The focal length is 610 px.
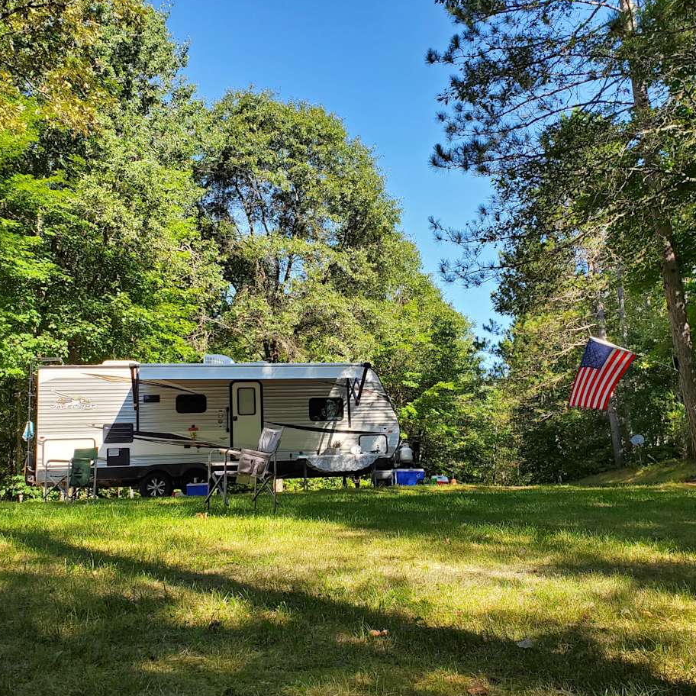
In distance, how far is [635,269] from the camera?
13.3 m

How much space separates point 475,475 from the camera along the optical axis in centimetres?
3148

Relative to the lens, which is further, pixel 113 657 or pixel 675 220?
pixel 675 220

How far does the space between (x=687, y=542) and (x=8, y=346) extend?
14835mm

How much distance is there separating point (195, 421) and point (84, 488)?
2523mm

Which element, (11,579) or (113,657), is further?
(11,579)

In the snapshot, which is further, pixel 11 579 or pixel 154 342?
pixel 154 342

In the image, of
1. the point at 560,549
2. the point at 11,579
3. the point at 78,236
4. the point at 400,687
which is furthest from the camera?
the point at 78,236

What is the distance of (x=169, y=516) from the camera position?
6974mm

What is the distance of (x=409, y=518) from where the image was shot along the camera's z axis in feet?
22.0

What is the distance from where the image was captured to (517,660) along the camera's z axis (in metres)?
2.58

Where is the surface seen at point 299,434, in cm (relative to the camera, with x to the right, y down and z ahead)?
(-109, 197, 1380)

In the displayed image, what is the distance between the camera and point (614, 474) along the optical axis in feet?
61.5

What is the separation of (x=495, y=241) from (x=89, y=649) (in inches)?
345

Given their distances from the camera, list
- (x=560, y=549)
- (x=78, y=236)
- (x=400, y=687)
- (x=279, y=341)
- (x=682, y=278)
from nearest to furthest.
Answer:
(x=400, y=687) → (x=560, y=549) → (x=682, y=278) → (x=78, y=236) → (x=279, y=341)

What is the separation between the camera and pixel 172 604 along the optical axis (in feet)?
11.1

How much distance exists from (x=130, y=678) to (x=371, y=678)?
971mm

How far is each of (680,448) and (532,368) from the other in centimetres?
512

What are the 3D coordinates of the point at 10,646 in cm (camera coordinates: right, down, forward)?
(-154, 136, 279)

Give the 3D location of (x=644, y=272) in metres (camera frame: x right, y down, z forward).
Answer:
(6.64, -1.70, 13.44)

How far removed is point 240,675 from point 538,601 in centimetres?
172

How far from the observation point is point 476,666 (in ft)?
8.28

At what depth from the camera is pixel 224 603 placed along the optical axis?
3382 mm
